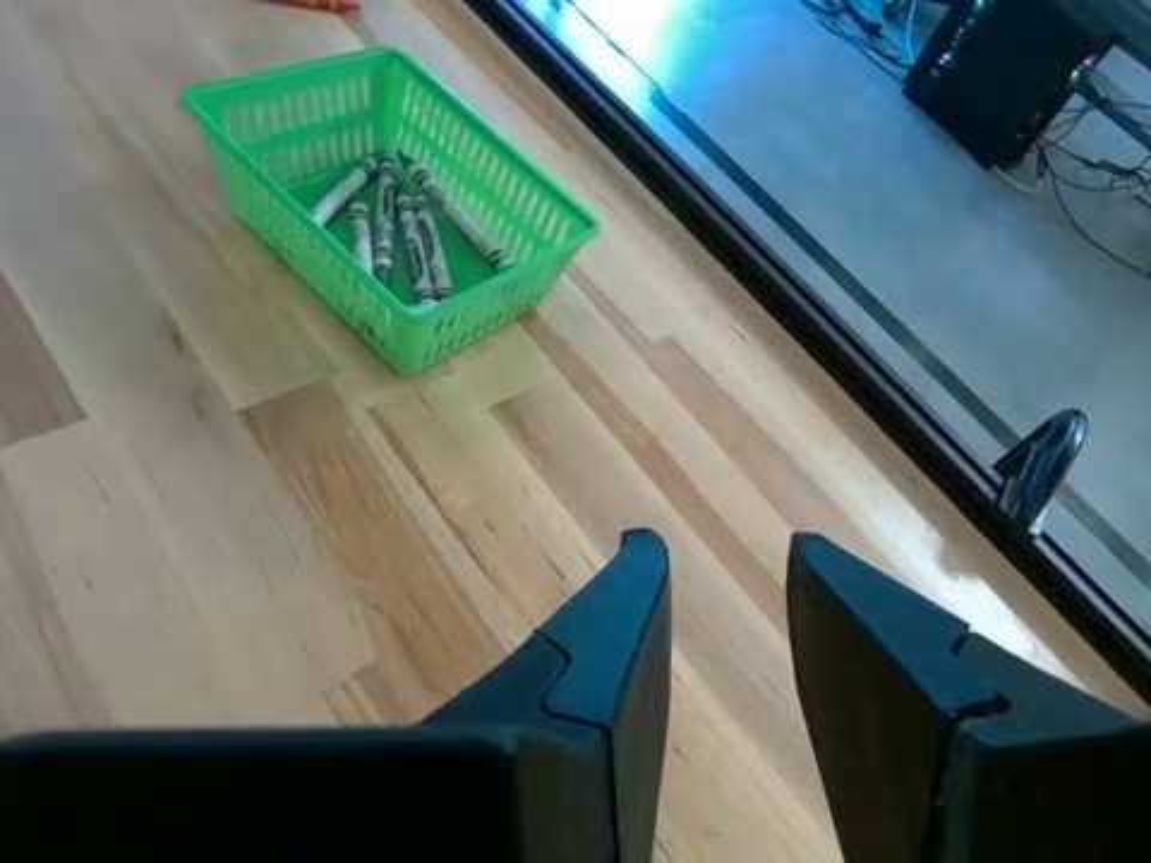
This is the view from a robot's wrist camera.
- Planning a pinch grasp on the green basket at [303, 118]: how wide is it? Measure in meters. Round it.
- Around 0.15 m
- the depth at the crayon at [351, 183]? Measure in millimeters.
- Around 390 mm
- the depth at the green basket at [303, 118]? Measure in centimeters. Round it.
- Around 37 cm
